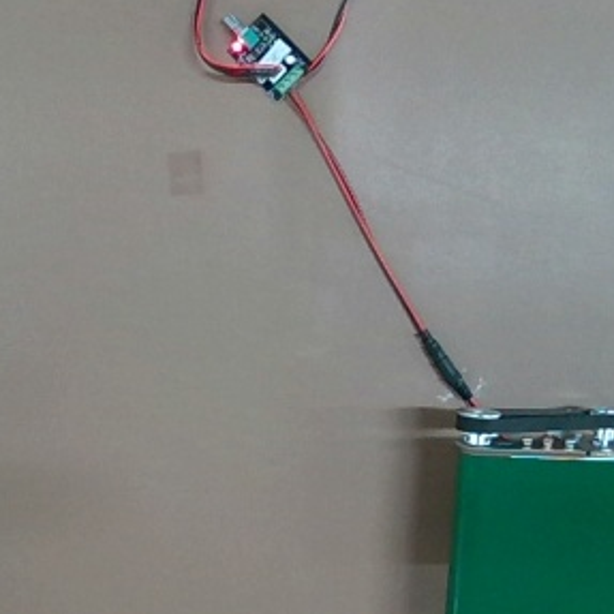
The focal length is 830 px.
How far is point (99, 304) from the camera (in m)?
0.583
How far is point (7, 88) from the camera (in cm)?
56.3
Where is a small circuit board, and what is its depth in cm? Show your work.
Location: (262, 43)
Edge pixels: (231, 18), (296, 83)
Size in pixels = sqrt((296 - 231)^2 + (83 - 18)^2) = 92 px
Real size: about 6.3 cm
Distance from the camera = focal length * real size / size in pixels = 830 * 6.3 / 92 = 56.8 cm
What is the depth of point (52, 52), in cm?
56.1
